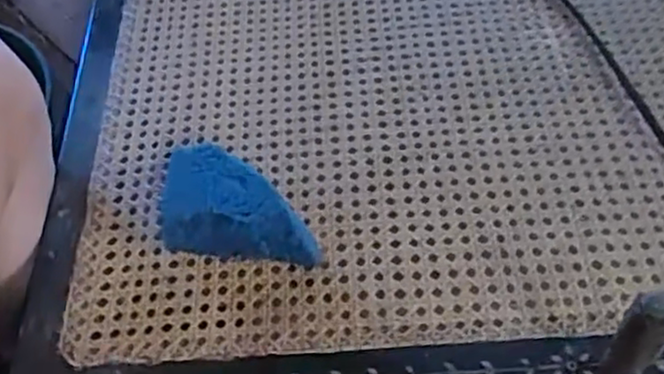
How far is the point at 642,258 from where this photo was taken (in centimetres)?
49.3

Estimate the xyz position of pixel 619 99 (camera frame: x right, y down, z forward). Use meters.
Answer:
(0.237, -0.072, 0.577)

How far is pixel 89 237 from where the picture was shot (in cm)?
53.0

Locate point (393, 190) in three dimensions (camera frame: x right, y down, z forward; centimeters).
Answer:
(4.7, 0.2, 54.1)

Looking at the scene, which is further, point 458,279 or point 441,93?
point 441,93

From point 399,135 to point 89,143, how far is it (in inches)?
10.24

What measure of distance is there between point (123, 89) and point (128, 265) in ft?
0.612

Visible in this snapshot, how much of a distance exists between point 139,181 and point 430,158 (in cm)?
23.4

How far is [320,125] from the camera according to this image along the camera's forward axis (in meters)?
0.584

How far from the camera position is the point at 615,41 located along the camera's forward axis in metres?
0.620

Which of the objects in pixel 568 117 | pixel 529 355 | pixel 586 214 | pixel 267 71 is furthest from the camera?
pixel 267 71

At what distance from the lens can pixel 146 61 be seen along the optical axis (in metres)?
0.655

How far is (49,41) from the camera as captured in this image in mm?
1207

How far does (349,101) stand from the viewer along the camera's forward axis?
1.960ft

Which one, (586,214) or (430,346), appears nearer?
(430,346)

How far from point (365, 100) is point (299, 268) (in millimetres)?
169

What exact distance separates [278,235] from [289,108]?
157 millimetres

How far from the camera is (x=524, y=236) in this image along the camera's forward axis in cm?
51.1

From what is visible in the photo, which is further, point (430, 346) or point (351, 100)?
point (351, 100)

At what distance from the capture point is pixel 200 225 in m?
0.481

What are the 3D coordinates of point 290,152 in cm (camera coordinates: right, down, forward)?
(-3.4, -2.8, 57.1)

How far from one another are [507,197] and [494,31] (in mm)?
180

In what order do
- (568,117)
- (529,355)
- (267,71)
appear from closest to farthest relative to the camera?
1. (529,355)
2. (568,117)
3. (267,71)
